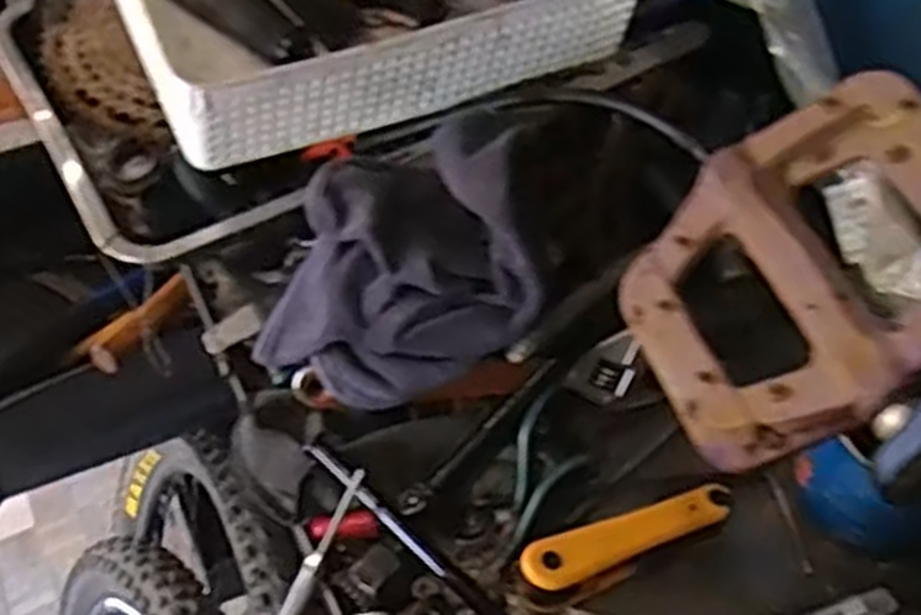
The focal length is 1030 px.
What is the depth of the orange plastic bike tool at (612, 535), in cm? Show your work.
Opposite edges: (520, 574), (731, 504)
Actual size across the line of sight ≈ 12.5 cm
Size in pixels = √((731 - 520)² + (574 - 504)²) = 222 px
Distance = focal length · actual size / size in pixels = 1030 · 12.5 / 222 = 58.0 cm
